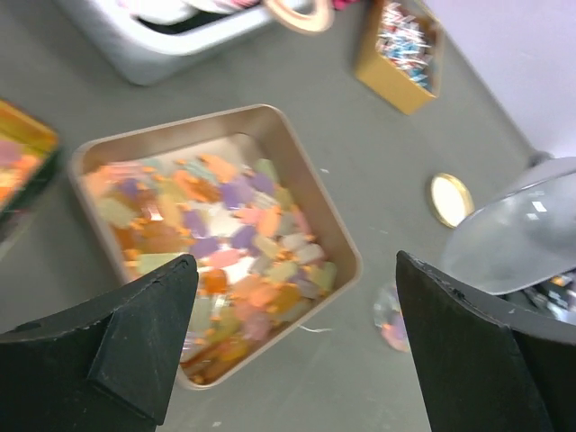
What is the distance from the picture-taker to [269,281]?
319 millimetres

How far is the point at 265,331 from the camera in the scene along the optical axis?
0.953 ft

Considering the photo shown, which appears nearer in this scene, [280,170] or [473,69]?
[280,170]

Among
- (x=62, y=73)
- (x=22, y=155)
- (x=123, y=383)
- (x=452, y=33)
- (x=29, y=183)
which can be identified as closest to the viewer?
(x=123, y=383)

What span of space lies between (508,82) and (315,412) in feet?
2.473

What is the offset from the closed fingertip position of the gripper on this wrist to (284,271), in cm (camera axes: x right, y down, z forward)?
(-0.8, 3.2, 18.0)

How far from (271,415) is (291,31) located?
1.460 ft

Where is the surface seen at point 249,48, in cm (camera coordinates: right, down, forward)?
(-5.1, -19.9, 41.4)

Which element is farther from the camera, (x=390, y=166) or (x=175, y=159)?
(x=390, y=166)

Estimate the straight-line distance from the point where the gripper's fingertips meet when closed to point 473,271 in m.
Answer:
0.096

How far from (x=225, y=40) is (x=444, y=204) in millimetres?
387

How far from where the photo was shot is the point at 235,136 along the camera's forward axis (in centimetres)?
36.1

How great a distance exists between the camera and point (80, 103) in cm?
29.4

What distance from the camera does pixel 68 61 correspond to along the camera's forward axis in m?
0.299

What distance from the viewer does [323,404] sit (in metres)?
0.324

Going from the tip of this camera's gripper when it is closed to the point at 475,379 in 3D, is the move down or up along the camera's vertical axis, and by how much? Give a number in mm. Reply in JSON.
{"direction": "down", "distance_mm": 20}

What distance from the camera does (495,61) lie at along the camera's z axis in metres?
0.717

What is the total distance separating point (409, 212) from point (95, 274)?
1.224 ft

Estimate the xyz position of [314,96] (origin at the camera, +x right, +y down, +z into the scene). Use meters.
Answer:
(0.028, -0.152, 0.446)

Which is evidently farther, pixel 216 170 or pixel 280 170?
pixel 280 170

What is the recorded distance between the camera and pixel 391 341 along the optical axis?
15.14 inches

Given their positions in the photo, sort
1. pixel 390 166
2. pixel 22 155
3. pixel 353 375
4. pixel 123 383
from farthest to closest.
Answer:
pixel 390 166
pixel 353 375
pixel 22 155
pixel 123 383

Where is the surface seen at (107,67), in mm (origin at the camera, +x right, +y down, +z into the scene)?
(-168, -135, 316)

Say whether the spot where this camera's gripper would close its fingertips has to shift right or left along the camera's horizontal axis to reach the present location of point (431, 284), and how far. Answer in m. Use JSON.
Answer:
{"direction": "right", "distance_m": 0.042}

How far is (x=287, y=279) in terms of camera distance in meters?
0.326

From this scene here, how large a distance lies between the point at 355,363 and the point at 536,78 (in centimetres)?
69.5

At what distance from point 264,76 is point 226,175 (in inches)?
5.81
